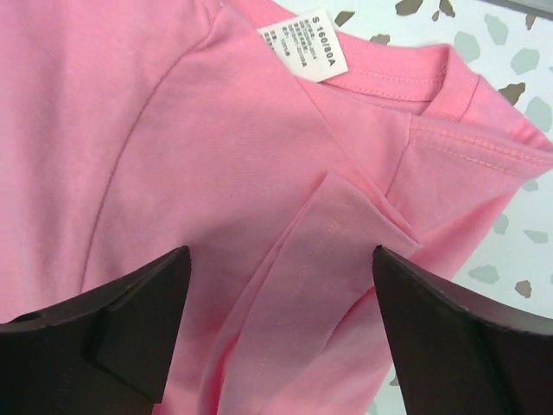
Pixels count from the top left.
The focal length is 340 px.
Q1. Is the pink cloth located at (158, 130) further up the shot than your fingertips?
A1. Yes

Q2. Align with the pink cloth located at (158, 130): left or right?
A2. Left

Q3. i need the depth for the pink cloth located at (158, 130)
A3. 15.1cm

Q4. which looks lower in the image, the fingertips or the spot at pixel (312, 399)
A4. The spot at pixel (312, 399)

